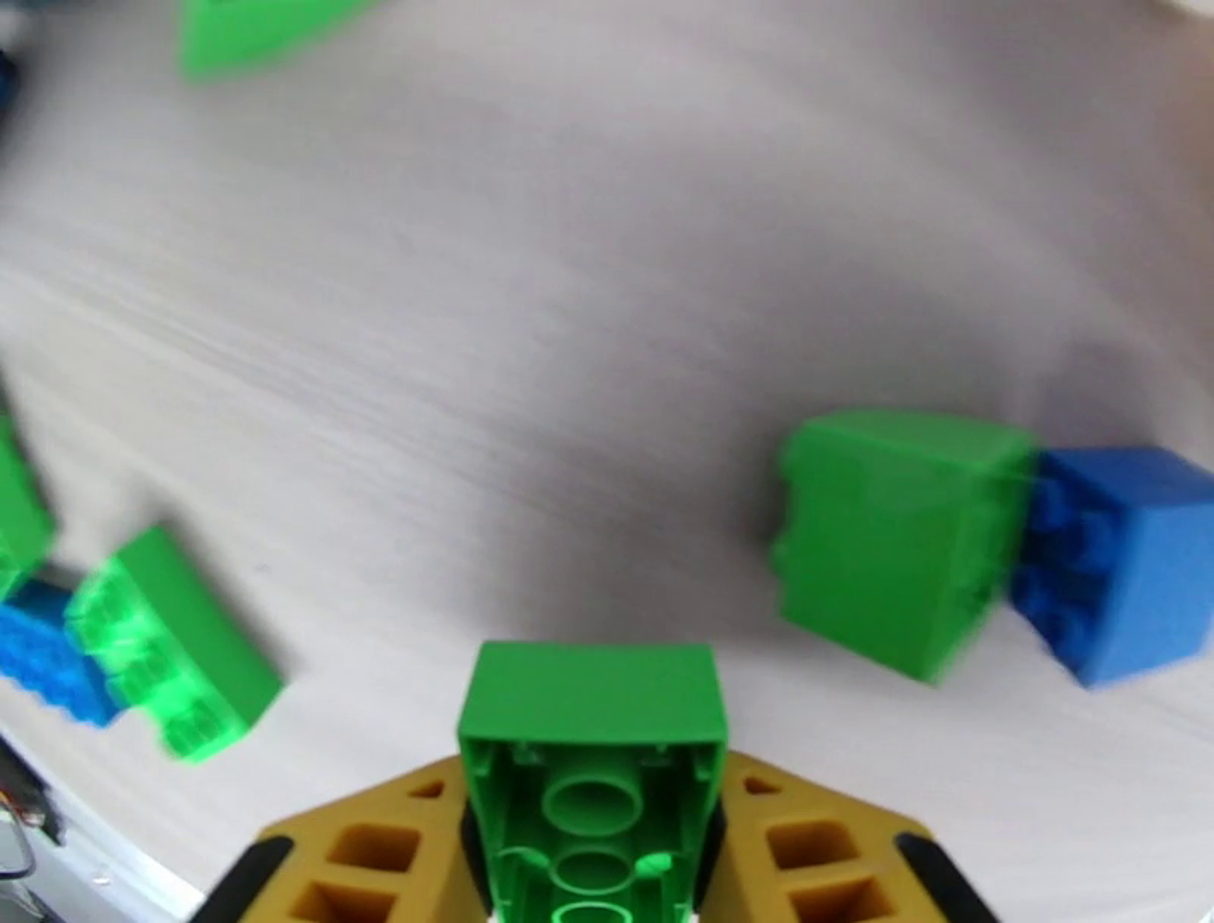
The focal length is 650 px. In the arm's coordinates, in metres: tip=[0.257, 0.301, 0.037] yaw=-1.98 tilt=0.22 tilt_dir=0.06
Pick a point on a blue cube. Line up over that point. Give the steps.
Blue cube: at (1131, 562)
Going straight down, the gripper lands at: (617, 786)
Error right in the picture ≈ 0.075 m
Error up in the picture ≈ 0.039 m
Picture right, in the arm's axes = (cos(yaw), sin(yaw)) = (cos(-1.98), sin(-1.98)) = (-0.398, -0.917)
Picture up, in the arm's axes = (-sin(yaw), cos(yaw)) = (0.917, -0.398)
Move = error right × picture right + error up × picture up = 0.075 × (-0.398, -0.917) + 0.039 × (0.917, -0.398) = (0.006, -0.084) m
New position = tip + move = (0.257, 0.301) + (0.006, -0.084) = (0.263, 0.217) m
Distance to move = √(0.006² + (-0.084)²) = 0.084 m
Lined up already (within 0.02 m)? 0.084 ≥ 0.02, so no
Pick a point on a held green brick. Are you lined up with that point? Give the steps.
Held green brick: at (592, 729)
Going straight down, the gripper lands at: (617, 786)
Error right in the picture ≈ -0.002 m
Error up in the picture ≈ 0.024 m
Picture right, in the arm's axes = (cos(yaw), sin(yaw)) = (cos(-1.98), sin(-1.98)) = (-0.398, -0.917)
Picture up, in the arm's axes = (-sin(yaw), cos(yaw)) = (0.917, -0.398)
Move = error right × picture right + error up × picture up = -0.002 × (-0.398, -0.917) + 0.024 × (0.917, -0.398) = (0.023, -0.008) m
New position = tip + move = (0.257, 0.301) + (0.023, -0.008) = (0.280, 0.293) m
Distance to move = √(0.023² + (-0.008)²) = 0.024 m
Lined up (within 0.02 m)? 0.024 ≥ 0.02, so no
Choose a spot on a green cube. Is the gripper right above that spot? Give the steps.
Green cube: at (896, 554)
Going straight down, the gripper lands at: (617, 786)
Error right in the picture ≈ 0.036 m
Error up in the picture ≈ 0.040 m
Picture right, in the arm's axes = (cos(yaw), sin(yaw)) = (cos(-1.98), sin(-1.98)) = (-0.398, -0.917)
Picture up, in the arm's axes = (-sin(yaw), cos(yaw)) = (0.917, -0.398)
Move = error right × picture right + error up × picture up = 0.036 × (-0.398, -0.917) + 0.040 × (0.917, -0.398) = (0.022, -0.049) m
New position = tip + move = (0.257, 0.301) + (0.022, -0.049) = (0.279, 0.252) m
Distance to move = √(0.022² + (-0.049)²) = 0.054 m
Lined up (within 0.02 m)? 0.054 ≥ 0.02, so no
